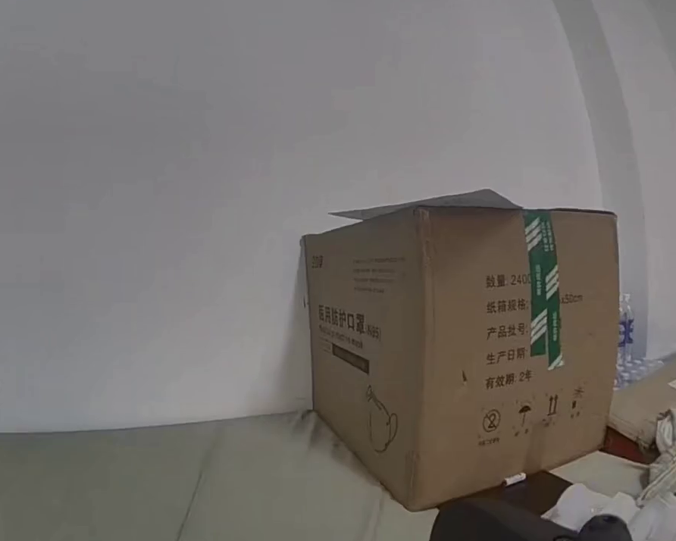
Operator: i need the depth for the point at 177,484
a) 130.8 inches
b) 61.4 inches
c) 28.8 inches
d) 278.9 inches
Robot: c
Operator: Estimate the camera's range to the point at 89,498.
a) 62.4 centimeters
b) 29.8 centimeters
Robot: a
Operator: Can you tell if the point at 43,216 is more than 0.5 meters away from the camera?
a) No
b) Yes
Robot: b
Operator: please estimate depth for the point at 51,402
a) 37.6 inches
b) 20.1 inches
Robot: a
